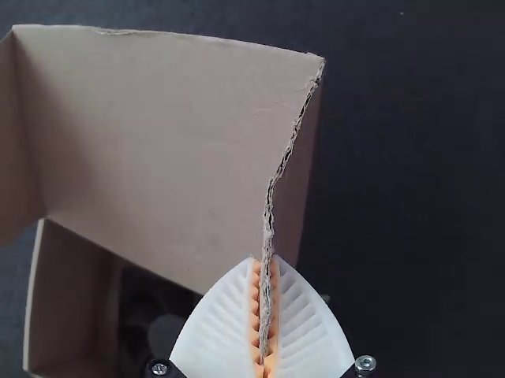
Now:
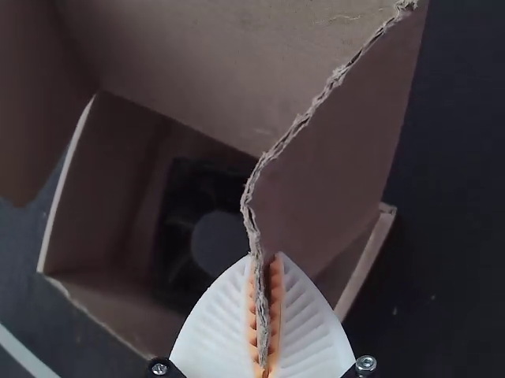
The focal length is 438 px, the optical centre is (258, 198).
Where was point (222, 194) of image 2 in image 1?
[170, 298]
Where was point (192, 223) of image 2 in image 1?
[148, 323]
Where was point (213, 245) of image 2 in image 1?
[167, 342]
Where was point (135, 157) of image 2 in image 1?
[94, 266]
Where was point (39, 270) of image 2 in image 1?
[25, 368]
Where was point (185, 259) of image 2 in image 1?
[146, 353]
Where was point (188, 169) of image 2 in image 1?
[139, 277]
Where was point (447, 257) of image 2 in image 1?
[383, 337]
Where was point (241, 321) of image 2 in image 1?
moved
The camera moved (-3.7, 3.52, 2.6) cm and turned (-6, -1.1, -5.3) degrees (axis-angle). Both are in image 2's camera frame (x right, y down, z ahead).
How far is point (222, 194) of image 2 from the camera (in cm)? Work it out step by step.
In image 1: (170, 298)
Lens distortion: too large to triangulate
Depth by eye ≈ 26.3 cm
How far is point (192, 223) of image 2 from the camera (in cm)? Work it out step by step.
In image 1: (148, 323)
Lens distortion: too large to triangulate
Depth by eye ≈ 26.8 cm
